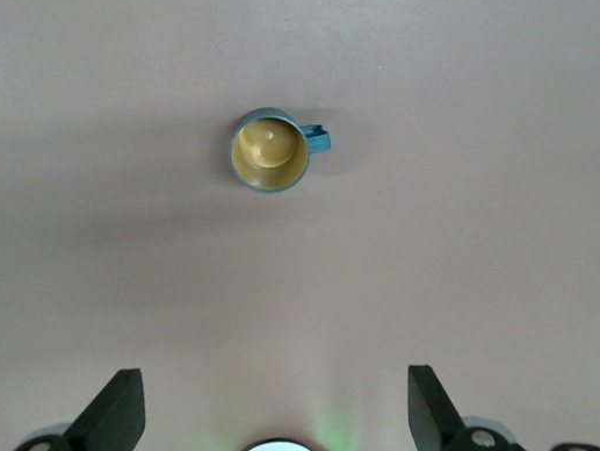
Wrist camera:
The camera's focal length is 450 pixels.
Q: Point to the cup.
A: column 269, row 151
